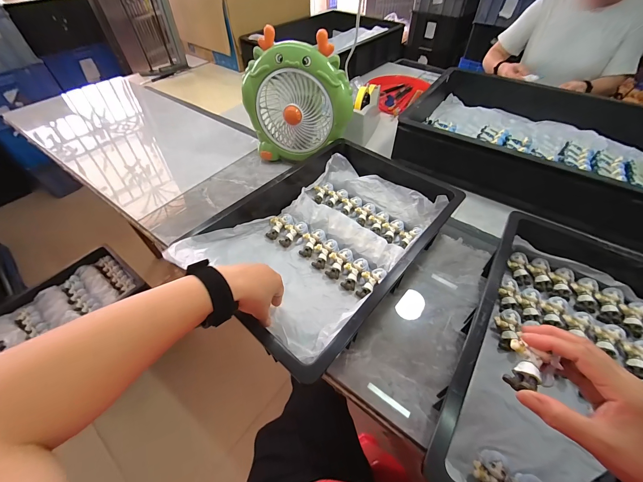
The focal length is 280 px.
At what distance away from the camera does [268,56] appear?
571mm

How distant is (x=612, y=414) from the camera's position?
21.6cm

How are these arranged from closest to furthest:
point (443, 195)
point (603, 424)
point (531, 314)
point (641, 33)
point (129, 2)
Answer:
1. point (603, 424)
2. point (531, 314)
3. point (443, 195)
4. point (641, 33)
5. point (129, 2)

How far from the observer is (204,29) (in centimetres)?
109.2

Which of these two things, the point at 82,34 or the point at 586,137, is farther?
the point at 82,34

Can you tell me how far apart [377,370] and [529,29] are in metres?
1.252

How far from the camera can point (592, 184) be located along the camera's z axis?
0.488 meters

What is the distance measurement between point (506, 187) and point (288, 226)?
1.617ft

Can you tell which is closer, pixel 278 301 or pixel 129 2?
pixel 278 301

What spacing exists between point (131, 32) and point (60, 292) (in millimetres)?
1527

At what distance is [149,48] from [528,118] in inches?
83.22

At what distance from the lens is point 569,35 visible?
87.1 centimetres

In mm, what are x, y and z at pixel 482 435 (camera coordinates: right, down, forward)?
(203, 247, 350)

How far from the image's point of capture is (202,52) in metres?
1.206

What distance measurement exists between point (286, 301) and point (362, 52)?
100.4cm

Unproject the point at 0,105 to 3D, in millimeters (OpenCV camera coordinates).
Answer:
(-1815, -765, 1553)

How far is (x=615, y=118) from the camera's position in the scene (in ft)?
2.022

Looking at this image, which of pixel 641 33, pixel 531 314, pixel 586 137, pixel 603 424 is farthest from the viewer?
pixel 641 33

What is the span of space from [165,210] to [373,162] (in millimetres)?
494

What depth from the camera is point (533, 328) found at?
0.939 feet

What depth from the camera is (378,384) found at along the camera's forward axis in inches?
15.62

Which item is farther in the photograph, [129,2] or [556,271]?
[129,2]

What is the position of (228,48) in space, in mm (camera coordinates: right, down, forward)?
(-373, -770, 1104)
